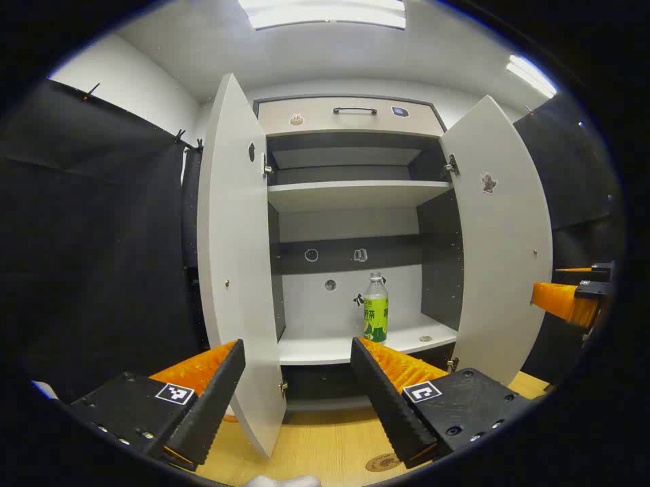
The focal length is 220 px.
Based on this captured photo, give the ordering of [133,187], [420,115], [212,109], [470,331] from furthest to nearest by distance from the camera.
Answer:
[133,187] > [420,115] > [470,331] > [212,109]

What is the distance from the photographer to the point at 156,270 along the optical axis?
2.329 feet

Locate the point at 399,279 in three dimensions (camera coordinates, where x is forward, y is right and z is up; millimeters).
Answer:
(713, 260, -140)

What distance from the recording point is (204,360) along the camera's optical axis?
4.01 inches

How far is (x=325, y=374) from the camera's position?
0.591 metres

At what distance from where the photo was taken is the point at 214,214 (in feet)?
0.648

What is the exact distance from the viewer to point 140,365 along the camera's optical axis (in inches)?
19.11

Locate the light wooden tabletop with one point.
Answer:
(312, 446)

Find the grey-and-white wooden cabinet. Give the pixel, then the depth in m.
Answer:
[353, 196], 0.572 m

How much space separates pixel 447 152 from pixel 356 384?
78.0 centimetres

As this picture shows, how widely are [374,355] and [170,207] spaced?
1.078 metres

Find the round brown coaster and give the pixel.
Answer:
(382, 462)

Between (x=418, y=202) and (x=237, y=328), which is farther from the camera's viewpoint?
(x=418, y=202)

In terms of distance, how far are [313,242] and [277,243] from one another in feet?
0.397

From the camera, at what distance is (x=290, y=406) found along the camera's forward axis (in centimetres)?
40.5

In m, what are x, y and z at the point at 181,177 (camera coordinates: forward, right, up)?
(0.924, -0.752, 0.411)

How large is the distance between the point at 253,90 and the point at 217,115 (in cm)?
184.7

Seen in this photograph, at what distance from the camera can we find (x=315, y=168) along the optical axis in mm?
704

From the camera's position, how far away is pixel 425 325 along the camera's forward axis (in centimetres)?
56.8

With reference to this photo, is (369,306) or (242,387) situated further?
(369,306)
